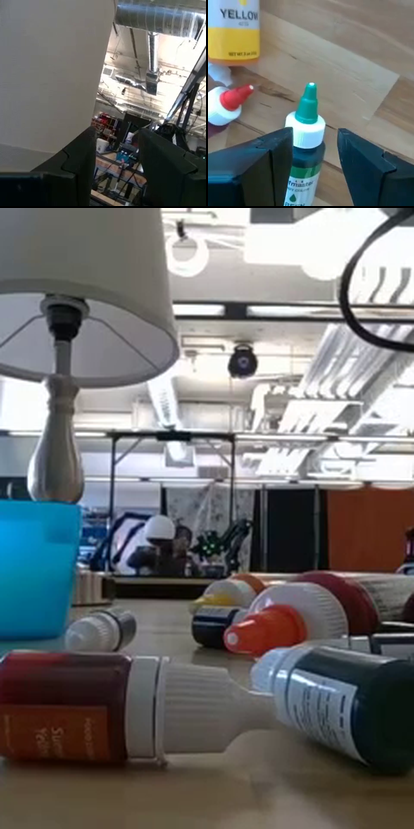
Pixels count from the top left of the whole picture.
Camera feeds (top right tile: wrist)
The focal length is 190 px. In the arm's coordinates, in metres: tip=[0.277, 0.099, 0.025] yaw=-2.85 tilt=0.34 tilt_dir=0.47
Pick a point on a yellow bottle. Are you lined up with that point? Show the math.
Yellow bottle: pixel (231, 28)
Going straight down, the gripper lands at: (329, 111)
Offset right in the image ≈ -0.054 m
Offset up in the image ≈ 0.057 m
Image right, in the arm's axes = (cos(yaw), sin(yaw)) = (cos(-2.85), sin(-2.85)) = (-0.958, -0.287)
Image up, in the arm's axes = (-sin(yaw), cos(yaw)) = (0.287, -0.958)
Move = offset right × image right + offset up × image up = -0.054 × (-0.958, -0.287) + 0.057 × (0.287, -0.958) = (0.068, -0.039) m
New position = tip + move = (0.277, 0.099) + (0.068, -0.039) = (0.345, 0.060) m
Distance to move = √(0.068² + (-0.039)²) = 0.078 m
Lined up (within 0.02 m)? 0.078 ≥ 0.02, so no
